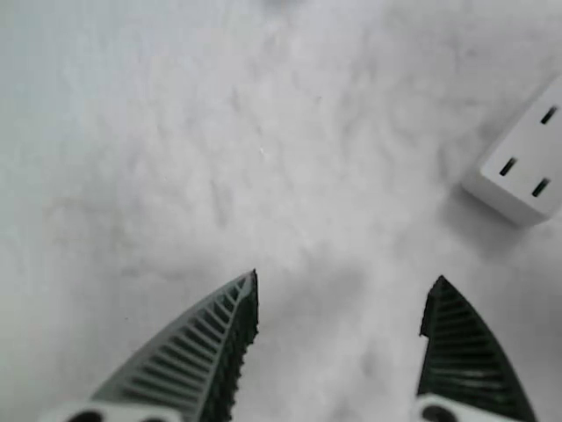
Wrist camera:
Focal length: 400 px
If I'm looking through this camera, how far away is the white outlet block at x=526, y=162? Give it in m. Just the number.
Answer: 0.122
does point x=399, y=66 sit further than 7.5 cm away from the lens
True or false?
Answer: True.
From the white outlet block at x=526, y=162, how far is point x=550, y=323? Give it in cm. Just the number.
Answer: 5.4
